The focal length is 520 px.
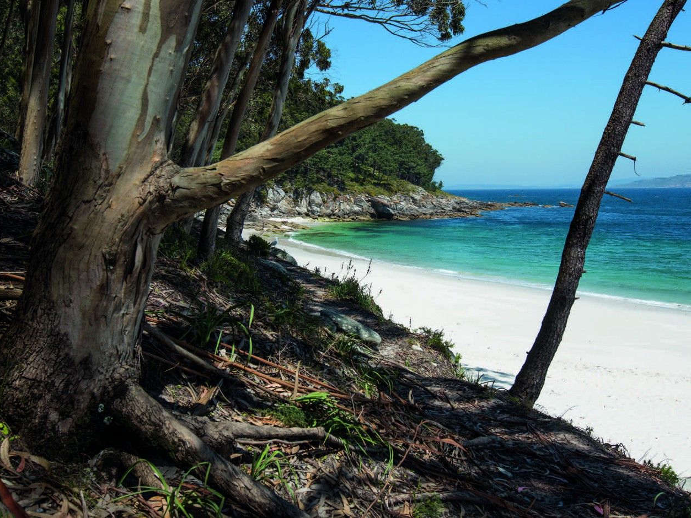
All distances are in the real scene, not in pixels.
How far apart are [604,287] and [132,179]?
2336cm

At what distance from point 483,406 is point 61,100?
1040 cm

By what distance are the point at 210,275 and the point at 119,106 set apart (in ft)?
12.4

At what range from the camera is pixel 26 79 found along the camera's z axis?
7.83 meters

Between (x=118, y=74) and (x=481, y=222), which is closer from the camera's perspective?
(x=118, y=74)

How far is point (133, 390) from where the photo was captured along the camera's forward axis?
2.32 m

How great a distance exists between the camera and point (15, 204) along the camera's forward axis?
16.3 feet

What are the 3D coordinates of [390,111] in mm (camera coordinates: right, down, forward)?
(189, -615, 2170)

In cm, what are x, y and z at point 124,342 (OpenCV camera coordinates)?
(-96, 36, 230)

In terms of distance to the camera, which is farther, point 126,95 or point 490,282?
point 490,282

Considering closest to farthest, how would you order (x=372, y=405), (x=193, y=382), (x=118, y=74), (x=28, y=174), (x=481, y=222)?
(x=118, y=74) < (x=193, y=382) < (x=372, y=405) < (x=28, y=174) < (x=481, y=222)

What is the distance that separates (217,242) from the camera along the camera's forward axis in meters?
9.57

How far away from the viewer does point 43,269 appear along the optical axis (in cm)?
222

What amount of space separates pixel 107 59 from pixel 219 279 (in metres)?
3.77

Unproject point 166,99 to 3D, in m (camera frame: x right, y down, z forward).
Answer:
(-0.76, -0.68, 2.24)

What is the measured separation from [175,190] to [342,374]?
2.55 m

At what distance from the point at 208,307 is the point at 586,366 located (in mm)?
9580

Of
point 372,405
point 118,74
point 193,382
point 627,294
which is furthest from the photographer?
point 627,294

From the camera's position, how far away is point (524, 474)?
12.1 feet

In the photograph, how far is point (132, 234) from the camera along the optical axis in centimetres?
216

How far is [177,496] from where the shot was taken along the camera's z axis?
214cm

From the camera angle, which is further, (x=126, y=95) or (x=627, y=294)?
(x=627, y=294)

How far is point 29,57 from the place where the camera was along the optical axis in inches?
316
